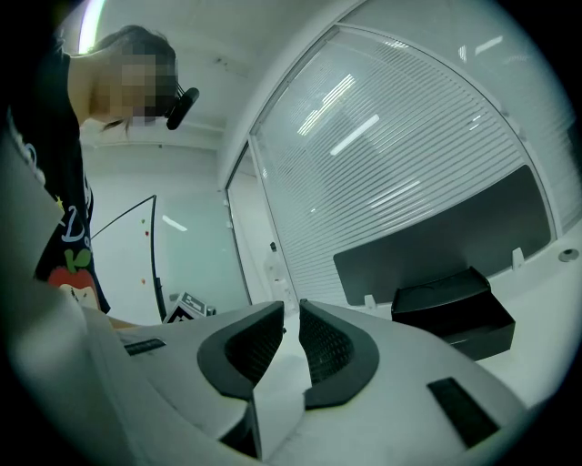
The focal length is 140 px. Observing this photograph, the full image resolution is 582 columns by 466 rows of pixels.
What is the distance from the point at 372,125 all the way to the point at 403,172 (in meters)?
0.238

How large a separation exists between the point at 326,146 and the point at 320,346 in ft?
2.422

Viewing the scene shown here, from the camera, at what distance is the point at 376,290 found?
0.433m

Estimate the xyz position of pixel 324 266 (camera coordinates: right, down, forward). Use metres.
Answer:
(0.163, 0.168, 0.648)

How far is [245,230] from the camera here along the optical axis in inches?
70.21

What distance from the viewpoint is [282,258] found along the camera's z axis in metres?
0.888

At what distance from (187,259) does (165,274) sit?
0.295 meters

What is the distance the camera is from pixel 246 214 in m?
1.846

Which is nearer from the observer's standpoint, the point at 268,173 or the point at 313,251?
the point at 313,251

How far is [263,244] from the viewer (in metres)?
1.894

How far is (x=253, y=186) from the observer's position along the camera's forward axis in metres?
1.767

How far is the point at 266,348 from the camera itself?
3.04 inches

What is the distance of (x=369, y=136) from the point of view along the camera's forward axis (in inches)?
17.32

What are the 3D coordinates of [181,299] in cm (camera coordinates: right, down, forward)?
(-20.2, 12.6, 19.9)

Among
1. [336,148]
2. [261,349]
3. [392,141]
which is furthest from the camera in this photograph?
[336,148]

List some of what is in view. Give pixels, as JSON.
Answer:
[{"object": "black open box", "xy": [450, 309]}]

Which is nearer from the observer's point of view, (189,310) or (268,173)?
(189,310)

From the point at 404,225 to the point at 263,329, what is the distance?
51.5cm
